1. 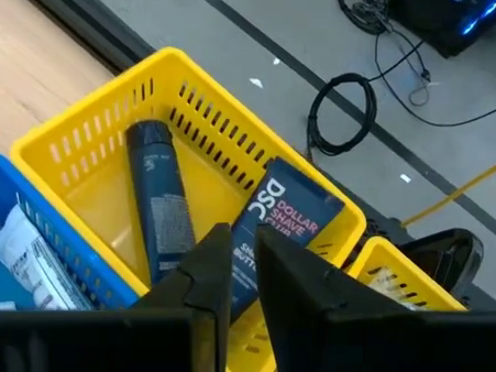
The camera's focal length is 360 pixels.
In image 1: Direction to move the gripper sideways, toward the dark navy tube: left.
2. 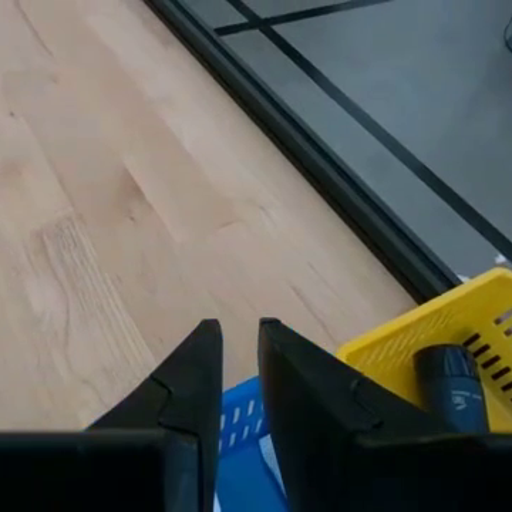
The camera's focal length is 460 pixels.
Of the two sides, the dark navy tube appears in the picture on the right.
